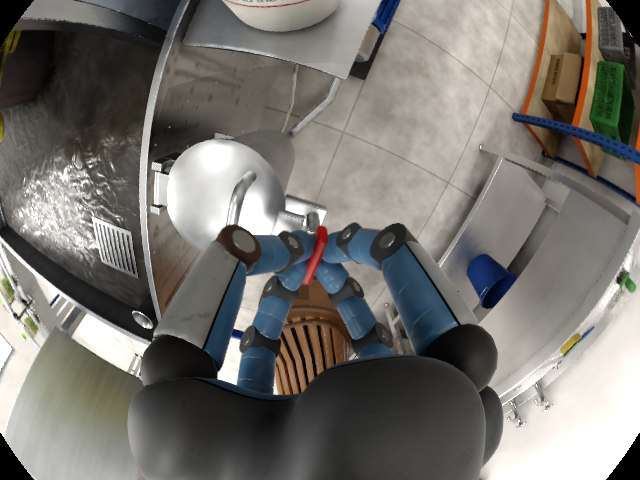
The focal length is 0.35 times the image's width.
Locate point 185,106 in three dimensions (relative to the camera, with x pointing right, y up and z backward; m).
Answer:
(-0.171, 0.169, -0.214)

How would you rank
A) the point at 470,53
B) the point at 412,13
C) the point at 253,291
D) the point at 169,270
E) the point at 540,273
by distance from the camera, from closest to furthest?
1. the point at 169,270
2. the point at 540,273
3. the point at 412,13
4. the point at 470,53
5. the point at 253,291

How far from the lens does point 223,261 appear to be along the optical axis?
7.8 cm

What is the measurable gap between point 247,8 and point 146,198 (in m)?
0.22

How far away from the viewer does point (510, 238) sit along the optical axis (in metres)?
0.97

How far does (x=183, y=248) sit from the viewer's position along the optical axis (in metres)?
0.38

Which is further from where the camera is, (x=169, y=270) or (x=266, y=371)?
(x=169, y=270)

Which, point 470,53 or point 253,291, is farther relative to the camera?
point 253,291

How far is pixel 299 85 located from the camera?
768 mm

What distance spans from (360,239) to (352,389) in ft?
0.32

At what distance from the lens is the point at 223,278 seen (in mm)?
72

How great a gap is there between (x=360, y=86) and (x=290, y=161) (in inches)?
29.21

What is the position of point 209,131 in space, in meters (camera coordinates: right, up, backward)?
(-0.190, 0.187, -0.324)

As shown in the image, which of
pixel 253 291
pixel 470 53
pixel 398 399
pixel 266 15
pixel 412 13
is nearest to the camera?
pixel 398 399

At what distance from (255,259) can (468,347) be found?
85 millimetres

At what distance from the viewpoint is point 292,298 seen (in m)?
0.16

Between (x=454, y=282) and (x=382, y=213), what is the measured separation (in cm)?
58.4

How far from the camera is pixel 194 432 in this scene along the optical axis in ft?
0.09

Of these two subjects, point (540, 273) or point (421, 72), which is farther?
point (421, 72)

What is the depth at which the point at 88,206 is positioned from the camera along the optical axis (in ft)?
0.90

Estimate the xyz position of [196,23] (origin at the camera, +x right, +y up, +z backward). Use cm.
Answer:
(-12.5, 22.0, -12.6)

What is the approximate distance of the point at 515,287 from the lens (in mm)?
570

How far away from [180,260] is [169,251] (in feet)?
0.22
